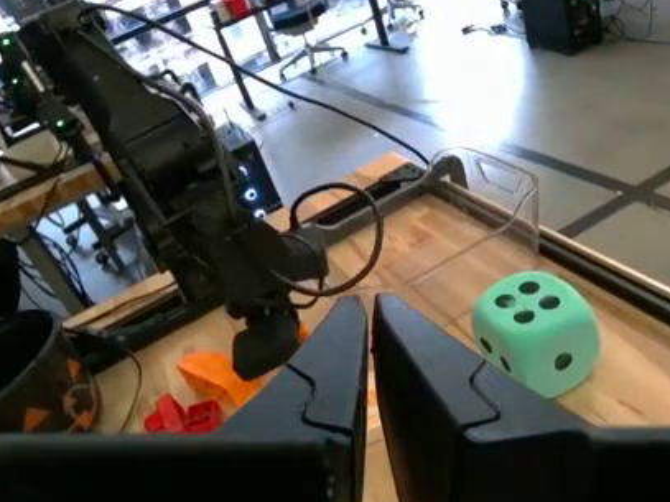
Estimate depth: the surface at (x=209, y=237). 400 mm
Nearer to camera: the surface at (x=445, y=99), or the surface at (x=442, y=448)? the surface at (x=442, y=448)
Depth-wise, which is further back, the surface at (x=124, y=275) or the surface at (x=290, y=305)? the surface at (x=124, y=275)
